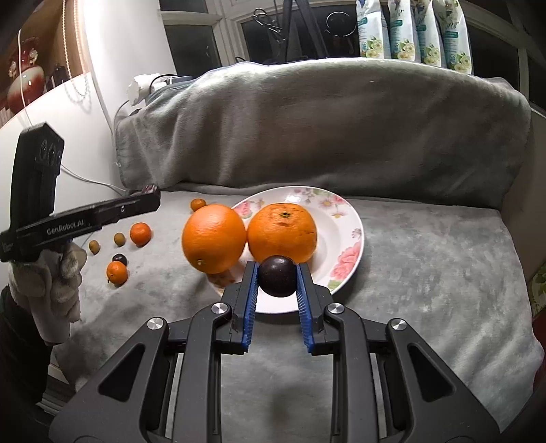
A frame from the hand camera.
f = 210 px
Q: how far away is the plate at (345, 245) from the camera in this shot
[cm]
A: 20.7cm
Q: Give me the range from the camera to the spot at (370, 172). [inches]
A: 10.6in
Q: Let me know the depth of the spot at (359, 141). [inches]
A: 9.7in
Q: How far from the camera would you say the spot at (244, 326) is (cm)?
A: 7.3cm
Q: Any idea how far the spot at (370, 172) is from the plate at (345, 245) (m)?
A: 0.127m
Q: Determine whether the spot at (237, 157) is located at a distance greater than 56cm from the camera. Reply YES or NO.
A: NO
